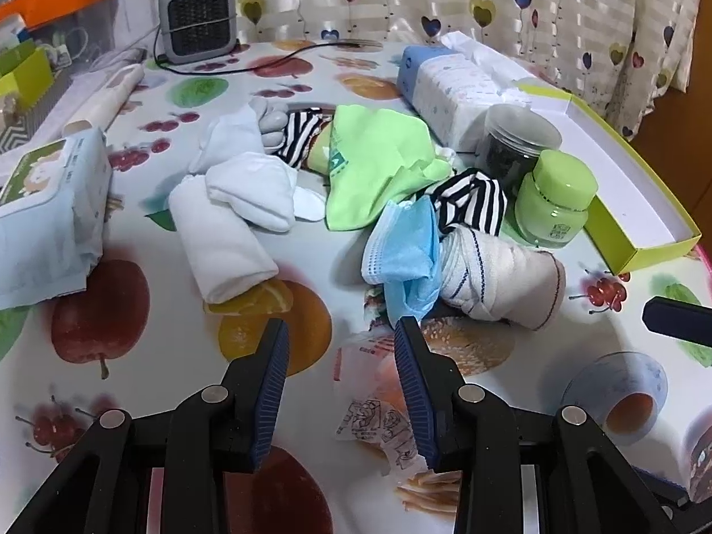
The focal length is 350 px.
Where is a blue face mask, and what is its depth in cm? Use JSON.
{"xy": [402, 253], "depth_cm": 15.9}
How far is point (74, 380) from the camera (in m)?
0.153
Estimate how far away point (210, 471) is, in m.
0.054
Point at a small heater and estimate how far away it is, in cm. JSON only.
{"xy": [196, 10], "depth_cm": 41.2}
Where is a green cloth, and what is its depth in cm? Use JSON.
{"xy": [383, 158], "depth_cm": 24.0}
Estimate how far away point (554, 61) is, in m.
0.723
